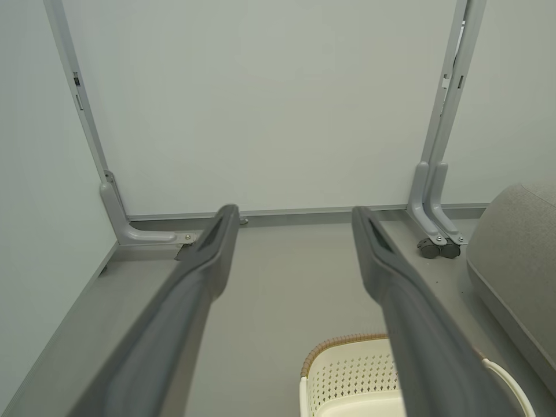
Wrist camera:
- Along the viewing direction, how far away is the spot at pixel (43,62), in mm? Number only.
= 519
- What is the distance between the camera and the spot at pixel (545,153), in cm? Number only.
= 89.1
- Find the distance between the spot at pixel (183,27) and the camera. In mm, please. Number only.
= 655
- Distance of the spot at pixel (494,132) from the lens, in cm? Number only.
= 84.5
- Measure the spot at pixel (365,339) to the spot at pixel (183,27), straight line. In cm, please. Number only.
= 76.8
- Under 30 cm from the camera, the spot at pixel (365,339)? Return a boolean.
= False
